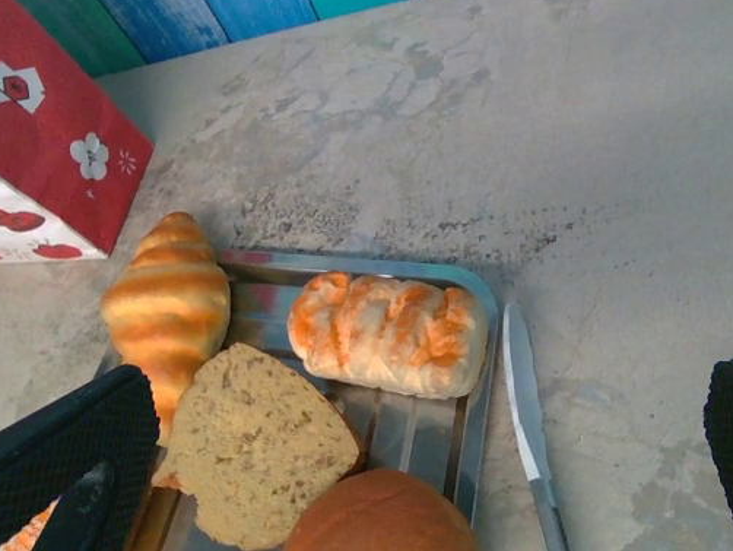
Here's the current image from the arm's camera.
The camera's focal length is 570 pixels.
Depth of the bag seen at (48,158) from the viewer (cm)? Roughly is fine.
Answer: 40 centimetres.
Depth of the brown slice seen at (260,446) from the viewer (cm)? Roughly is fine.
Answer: 31 centimetres.
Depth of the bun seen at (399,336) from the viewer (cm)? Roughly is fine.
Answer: 29 centimetres.
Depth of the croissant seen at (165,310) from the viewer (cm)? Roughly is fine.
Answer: 35 centimetres.
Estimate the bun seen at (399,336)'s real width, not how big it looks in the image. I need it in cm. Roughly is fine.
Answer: 6 centimetres, roughly.
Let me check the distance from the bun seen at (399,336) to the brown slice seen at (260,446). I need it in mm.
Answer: 101 millimetres
